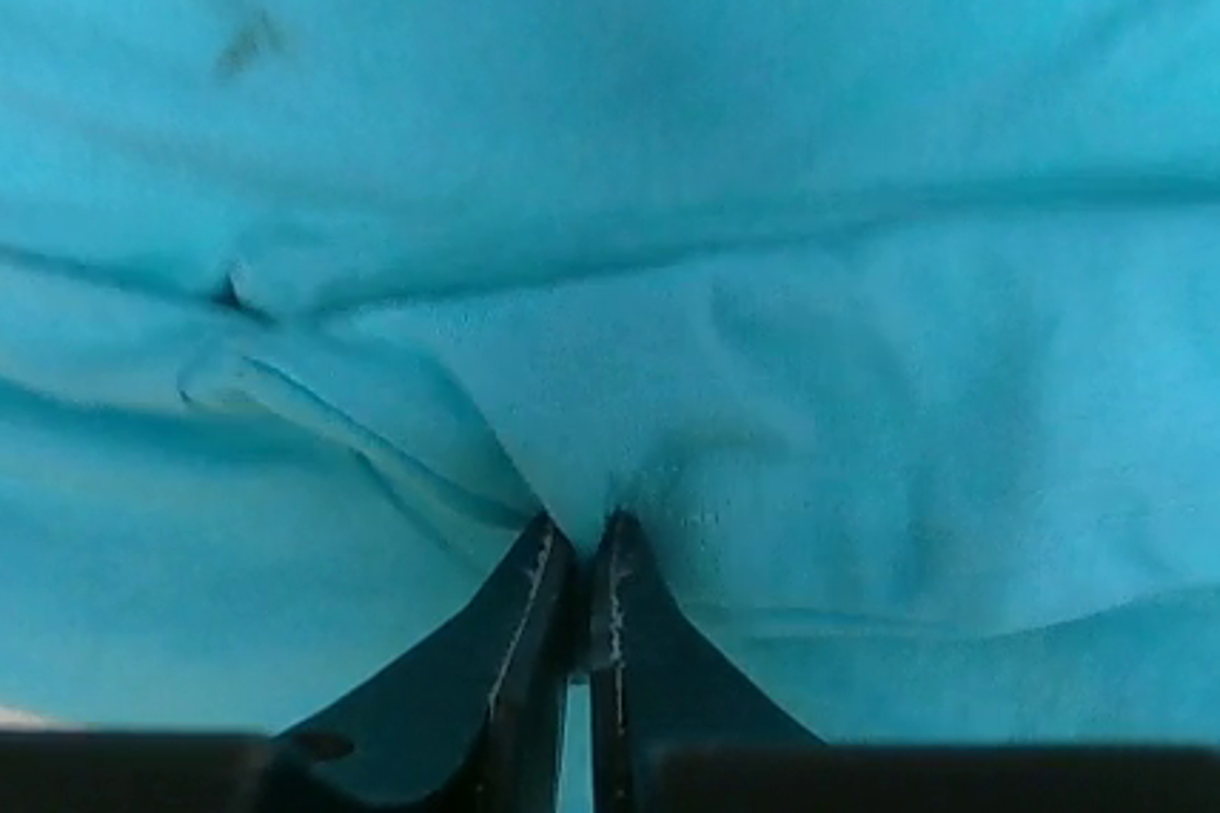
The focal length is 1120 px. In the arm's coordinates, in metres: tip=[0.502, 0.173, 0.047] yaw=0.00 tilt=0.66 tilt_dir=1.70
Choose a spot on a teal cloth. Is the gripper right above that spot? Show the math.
Teal cloth: at (953, 166)
Spot straight below the gripper: (596, 521)
Offset right in the picture ≈ 0.046 m
Offset up in the picture ≈ 0.049 m
Picture right, in the arm's axes = (cos(yaw), sin(yaw)) = (cos(0.00), sin(0.00)) = (1.000, 0.000)
Picture up, in the arm's axes = (-sin(yaw), cos(yaw)) = (0.000, 1.000)
Move = offset right · picture right + offset up · picture up = 0.046 · (1.000, 0.000) + 0.049 · (0.000, 1.000) = (0.046, 0.049) m
Target = tip + move = (0.502, 0.173) + (0.046, 0.049) = (0.548, 0.222) m
Distance to move = √(0.046² + 0.049²) = 0.067 m
Lined up (within 0.02 m)? 0.067 ≥ 0.02, so no
